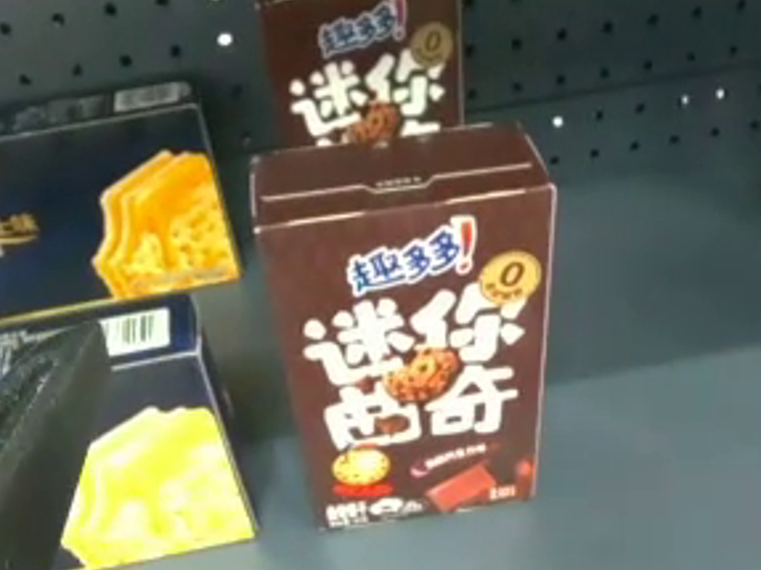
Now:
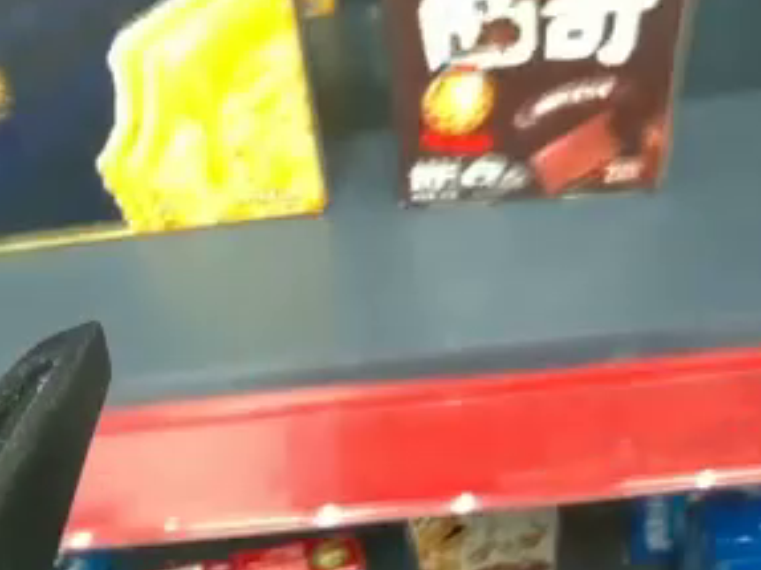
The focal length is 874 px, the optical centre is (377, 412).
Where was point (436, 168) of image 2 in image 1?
[348, 505]
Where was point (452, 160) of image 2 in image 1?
[361, 500]
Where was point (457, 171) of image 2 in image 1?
[366, 505]
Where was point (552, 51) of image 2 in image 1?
[437, 430]
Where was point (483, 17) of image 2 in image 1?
[378, 415]
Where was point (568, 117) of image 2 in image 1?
[455, 467]
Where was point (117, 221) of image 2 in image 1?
[77, 564]
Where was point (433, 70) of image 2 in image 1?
[340, 449]
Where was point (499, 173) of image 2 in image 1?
[402, 504]
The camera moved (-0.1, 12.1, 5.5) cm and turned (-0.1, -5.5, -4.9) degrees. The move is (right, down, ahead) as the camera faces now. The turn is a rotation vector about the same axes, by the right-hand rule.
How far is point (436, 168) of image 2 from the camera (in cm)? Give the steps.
Match in image 1: (348, 505)
Lens distortion: small
Without the rotation = (348, 505) rotated by (0.1, 5.5, 4.9) degrees = (424, 504)
Shift in y = 504 - 168 = 336 px
Pixels from centre = 504 - 412 = 92 px
Depth = (focal length * move down - pixels from centre * move ahead) / shift = (874 * 12.1 - 92 * 5.5) / 336 = (10575.4 - 506) / 336 = 10069.4 / 336 = 30.0 cm
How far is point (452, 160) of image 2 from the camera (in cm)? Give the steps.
Match in image 1: (361, 500)
Lens distortion: small
Without the rotation = (361, 500) rotated by (0.1, 5.5, 4.9) degrees = (438, 501)
Shift in y = 501 - 160 = 341 px
Pixels from centre = 501 - 412 = 89 px
Depth = (focal length * move down - pixels from centre * move ahead) / shift = (874 * 12.1 - 89 * 5.5) / 341 = (10575.4 - 489.5) / 341 = 10085.9 / 341 = 29.6 cm
